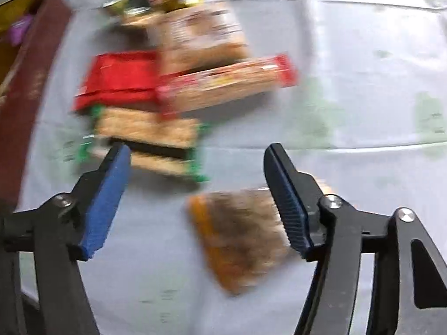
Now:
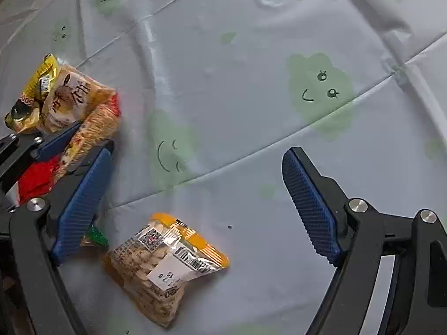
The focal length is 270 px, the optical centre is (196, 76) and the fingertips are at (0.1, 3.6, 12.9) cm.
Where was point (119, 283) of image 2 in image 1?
[201, 233]
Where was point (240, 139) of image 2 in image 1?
[375, 132]
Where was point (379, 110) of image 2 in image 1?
out of view
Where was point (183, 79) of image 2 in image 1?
[341, 64]
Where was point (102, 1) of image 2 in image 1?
out of view
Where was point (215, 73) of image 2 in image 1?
[367, 74]
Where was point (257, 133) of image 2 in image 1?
[388, 134]
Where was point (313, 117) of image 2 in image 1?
[424, 140]
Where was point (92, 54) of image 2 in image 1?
out of view
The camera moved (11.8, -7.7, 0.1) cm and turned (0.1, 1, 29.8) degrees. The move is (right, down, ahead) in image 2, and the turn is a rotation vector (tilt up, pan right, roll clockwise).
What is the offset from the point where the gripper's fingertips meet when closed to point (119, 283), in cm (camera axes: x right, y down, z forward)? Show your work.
Match in image 1: (201, 233)
Lens distortion: too large to triangulate
Depth by eye ≈ 16.5 cm
Right of the camera ≈ -6.2 cm
Down from the camera ≈ 16.9 cm
Offset = (right, down, depth) - fingertips = (-6.2, 16.9, 16.5) - (0.1, 3.6, 12.9) = (-6.3, 13.3, 3.6) cm
Would the fingertips close on that exact spot? no
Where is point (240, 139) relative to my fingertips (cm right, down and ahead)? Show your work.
Match in image 1: (375, 132)
Lens distortion: too large to triangulate
Depth by eye ≈ 18.6 cm
Right of the camera ≈ 3.1 cm
Down from the camera ≈ 4.5 cm
Offset = (right, down, depth) - fingertips = (3.1, 4.5, 18.6) - (0.1, 3.6, 12.9) = (3.0, 0.9, 5.7) cm
Would the fingertips close on that exact spot? no
